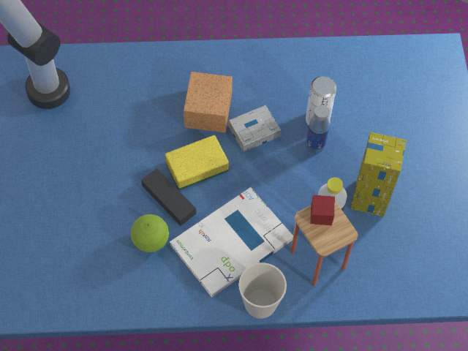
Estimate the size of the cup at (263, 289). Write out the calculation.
Real span ≈ 9.6 cm
Opposite edges: (255, 264), (271, 313)
Apparent span = √((271 − 255)² + (313 − 264)²) = 52 px
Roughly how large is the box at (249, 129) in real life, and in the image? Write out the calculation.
Real span ≈ 9.4 cm
Opposite edges: (234, 136), (274, 119)
Apparent span = √((274 − 234)² + (136 − 119)²) = 43 px
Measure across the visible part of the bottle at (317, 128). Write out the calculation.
Real span ≈ 4.1 cm
Opposite edges: (308, 127), (327, 130)
Apparent span = √((327 − 308)² + (130 − 127)²) = 19 px
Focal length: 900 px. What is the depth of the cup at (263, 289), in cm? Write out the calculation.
Distance from the camera = focal length × real span ÷ apparent span = 900 × 9.6 ÷ 52 = 166.2 cm
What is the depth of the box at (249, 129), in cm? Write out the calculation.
Distance from the camera = focal length × real span ÷ apparent span = 900 × 9.4 ÷ 43 = 196.7 cm
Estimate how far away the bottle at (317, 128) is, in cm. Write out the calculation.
Distance from the camera = focal length × real span ÷ apparent span = 900 × 4.1 ÷ 19 = 194.2 cm
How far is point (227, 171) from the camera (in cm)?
189.7
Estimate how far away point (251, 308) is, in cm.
168.0
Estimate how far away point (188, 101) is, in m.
1.90
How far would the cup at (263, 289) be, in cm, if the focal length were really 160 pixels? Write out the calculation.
Distance from the camera = focal length × real span ÷ apparent span = 160 × 9.6 ÷ 52 = 29.5 cm
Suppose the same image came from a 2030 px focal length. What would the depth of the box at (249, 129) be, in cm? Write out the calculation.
Distance from the camera = focal length × real span ÷ apparent span = 2030 × 9.4 ÷ 43 = 443.8 cm
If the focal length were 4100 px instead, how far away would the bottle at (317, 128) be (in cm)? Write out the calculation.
Distance from the camera = focal length × real span ÷ apparent span = 4100 × 4.1 ÷ 19 = 884.7 cm
